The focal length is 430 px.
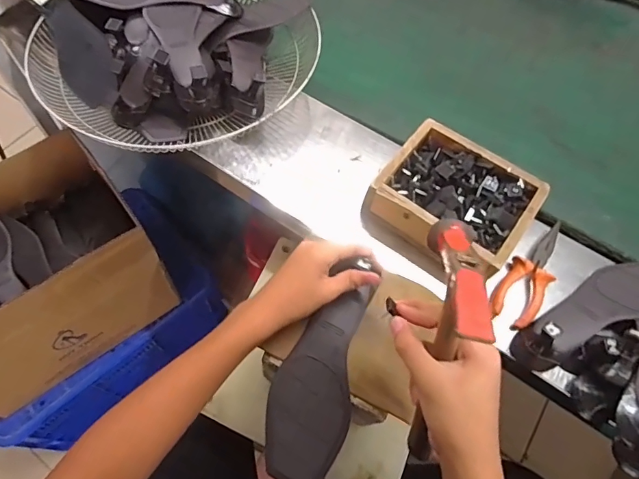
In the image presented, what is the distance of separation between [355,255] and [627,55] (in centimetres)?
71.7

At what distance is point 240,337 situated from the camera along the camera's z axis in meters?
0.433

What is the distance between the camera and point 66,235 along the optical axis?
0.812 m

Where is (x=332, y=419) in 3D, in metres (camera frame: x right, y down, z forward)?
(0.010, 0.185, 0.448)

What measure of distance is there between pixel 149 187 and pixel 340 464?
84.9cm

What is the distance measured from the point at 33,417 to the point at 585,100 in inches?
47.80

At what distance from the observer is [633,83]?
78.1 centimetres

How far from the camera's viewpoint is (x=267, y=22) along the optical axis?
656 millimetres

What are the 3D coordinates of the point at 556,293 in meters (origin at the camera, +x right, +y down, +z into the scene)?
(0.288, 0.067, 0.567)

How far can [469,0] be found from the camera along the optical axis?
2.904 feet

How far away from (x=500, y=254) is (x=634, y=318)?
16.7 cm

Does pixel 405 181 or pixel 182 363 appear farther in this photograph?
pixel 405 181

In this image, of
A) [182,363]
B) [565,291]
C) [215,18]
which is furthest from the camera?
[215,18]

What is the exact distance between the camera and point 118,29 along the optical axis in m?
0.557

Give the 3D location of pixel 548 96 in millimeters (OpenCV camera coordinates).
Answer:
(368, -235, 737)

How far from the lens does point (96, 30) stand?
24.33 inches

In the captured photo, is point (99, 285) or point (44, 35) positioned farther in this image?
point (99, 285)

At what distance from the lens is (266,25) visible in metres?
0.656

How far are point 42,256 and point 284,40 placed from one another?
23.87 inches

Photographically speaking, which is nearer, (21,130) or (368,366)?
(368,366)

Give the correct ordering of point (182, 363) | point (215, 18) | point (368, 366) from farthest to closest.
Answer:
point (215, 18)
point (368, 366)
point (182, 363)

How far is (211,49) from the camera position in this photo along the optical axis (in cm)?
62.7

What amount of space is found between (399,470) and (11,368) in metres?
0.700
